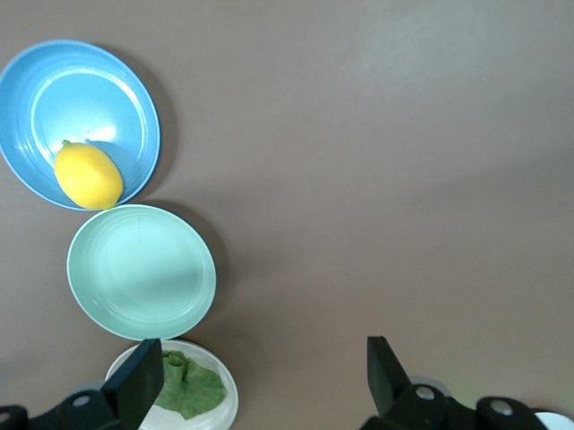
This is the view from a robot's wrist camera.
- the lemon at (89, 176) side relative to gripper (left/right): left
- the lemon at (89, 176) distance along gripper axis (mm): 242
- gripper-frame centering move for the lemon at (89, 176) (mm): 215 to the left, 79 up
